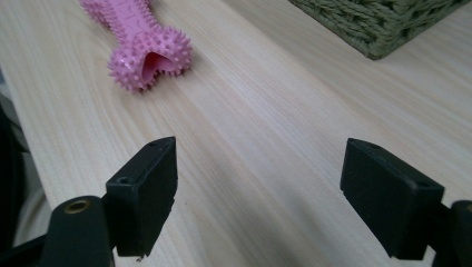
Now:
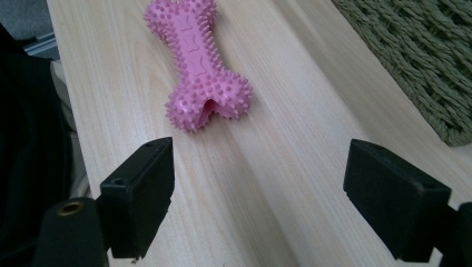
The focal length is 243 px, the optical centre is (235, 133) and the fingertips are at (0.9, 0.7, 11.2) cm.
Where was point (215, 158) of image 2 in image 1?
[166, 111]
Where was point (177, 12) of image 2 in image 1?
out of view
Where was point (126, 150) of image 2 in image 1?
[74, 123]
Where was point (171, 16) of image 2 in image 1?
out of view
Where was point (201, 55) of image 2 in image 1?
[137, 19]
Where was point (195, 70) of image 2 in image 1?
[133, 31]
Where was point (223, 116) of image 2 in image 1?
[167, 72]
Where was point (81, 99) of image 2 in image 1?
[23, 90]
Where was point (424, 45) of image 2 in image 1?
out of view
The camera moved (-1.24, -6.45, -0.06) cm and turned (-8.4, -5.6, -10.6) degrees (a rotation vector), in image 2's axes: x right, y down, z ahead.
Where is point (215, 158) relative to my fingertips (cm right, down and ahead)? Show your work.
In image 1: (166, 111)
Lens distortion: small
Corrected for the turn = (166, 111) rotated by (8.4, 5.6, 10.6) degrees = (198, 65)
Parallax in y = 65 − 158 = -93 px
Pixels from centre = 65 − 133 = -68 px
Depth = (focal length × move down − pixels from centre × move ahead) ÷ parallax = (243 × (-6.45) − (-68) × (-0.06)) ÷ (-93) = (-1567.35 − 4.08) ÷ (-93) = -1571.43 ÷ (-93) = 16.9 cm
Right of the camera = (x − centre x) × depth ÷ focal length = (215 − 235) × 16.9 ÷ 243 = -1.4 cm
Down from the camera = (y − centre y) × depth ÷ focal length = (158 − 133) × 16.9 ÷ 243 = 1.7 cm
Offset = (right, down, depth) − fingertips = (-1.4, 1.7, 16.9) − (0.9, 0.7, 11.2) = (-2.3, 1.0, 5.7) cm
Between the fingers? no
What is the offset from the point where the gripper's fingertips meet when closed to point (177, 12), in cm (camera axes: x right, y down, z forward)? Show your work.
In image 1: out of view, so can't triangulate
Depth ≈ 18.4 cm
Right of the camera = (x − centre x) × depth ÷ focal length = (177 − 235) × 18.4 ÷ 243 = -4.4 cm
Down from the camera = (y − centre y) × depth ÷ focal length = (12 − 133) × 18.4 ÷ 243 = -9.2 cm
Offset = (right, down, depth) − fingertips = (-4.4, -9.2, 18.4) − (0.9, 0.7, 11.2) = (-5.3, -9.9, 7.2) cm
Between the fingers? no
